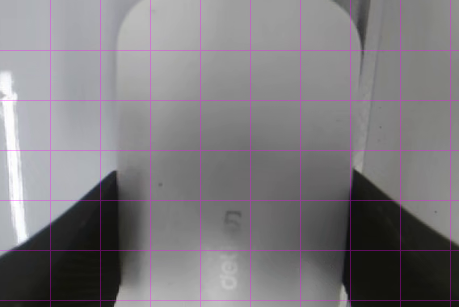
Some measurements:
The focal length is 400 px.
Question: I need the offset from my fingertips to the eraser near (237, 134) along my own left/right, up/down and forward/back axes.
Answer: Right: 1 millimetre, up: 27 millimetres, back: 13 millimetres.

